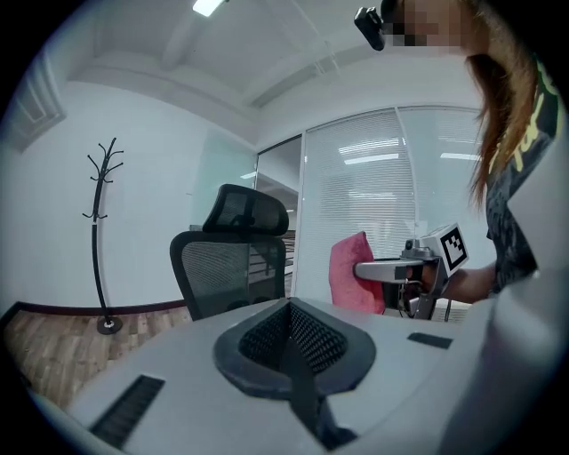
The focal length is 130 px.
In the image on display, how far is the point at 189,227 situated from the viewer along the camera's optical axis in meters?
1.428

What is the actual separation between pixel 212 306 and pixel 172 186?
60.58 inches

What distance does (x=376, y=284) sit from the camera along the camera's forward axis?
6.92 inches

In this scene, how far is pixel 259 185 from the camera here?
2072 millimetres

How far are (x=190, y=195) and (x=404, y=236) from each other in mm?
2239

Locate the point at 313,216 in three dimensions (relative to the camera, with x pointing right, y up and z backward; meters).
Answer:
(0.283, 0.142, -1.426)

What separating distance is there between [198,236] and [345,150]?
150.7 centimetres

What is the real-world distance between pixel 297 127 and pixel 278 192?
0.973m

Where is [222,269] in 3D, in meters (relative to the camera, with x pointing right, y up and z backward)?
(-0.241, -0.151, -0.465)

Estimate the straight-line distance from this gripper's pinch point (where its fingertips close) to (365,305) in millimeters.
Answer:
142

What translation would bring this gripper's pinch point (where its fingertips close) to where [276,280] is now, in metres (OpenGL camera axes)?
(-0.060, -0.208, -0.553)

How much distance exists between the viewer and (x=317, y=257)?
1.364m

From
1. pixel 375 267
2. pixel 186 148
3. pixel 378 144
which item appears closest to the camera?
pixel 375 267

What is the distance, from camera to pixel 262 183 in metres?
2.029

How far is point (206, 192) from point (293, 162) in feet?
3.944

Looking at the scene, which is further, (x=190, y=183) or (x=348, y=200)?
(x=190, y=183)

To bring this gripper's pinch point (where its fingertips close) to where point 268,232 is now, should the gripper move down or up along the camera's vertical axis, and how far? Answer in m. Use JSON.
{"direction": "up", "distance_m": 0.040}

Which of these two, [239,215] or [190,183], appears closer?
[239,215]

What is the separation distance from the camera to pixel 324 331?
2.55 inches

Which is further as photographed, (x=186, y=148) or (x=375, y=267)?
(x=186, y=148)

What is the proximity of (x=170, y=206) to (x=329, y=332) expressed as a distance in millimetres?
1813

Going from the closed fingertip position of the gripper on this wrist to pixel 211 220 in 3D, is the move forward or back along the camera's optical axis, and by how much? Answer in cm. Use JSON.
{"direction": "forward", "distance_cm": 26.7}

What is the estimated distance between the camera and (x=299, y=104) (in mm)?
1632

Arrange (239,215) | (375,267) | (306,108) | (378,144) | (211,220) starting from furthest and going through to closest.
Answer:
(306,108)
(378,144)
(239,215)
(211,220)
(375,267)

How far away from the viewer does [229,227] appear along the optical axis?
463 millimetres

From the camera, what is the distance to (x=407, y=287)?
162 millimetres

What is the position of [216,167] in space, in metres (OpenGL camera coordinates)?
(-0.958, 0.844, -1.607)
